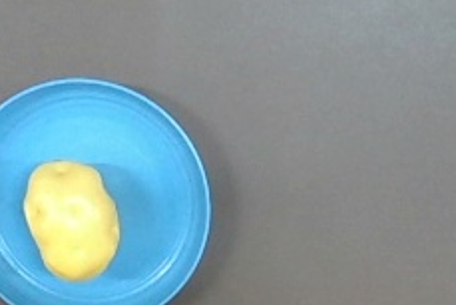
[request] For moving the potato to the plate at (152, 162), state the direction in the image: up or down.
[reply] up
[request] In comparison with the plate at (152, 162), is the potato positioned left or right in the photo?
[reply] left
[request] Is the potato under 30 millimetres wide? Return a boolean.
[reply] false
